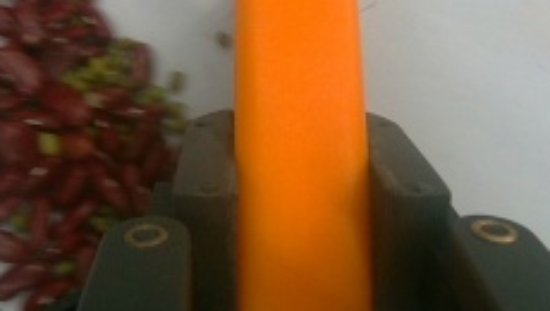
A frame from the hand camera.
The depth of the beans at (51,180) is 0.134m.
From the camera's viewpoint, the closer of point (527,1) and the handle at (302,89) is the handle at (302,89).
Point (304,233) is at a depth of 0.079m.
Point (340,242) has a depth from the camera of 0.079m.
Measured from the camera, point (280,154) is 0.079m away.
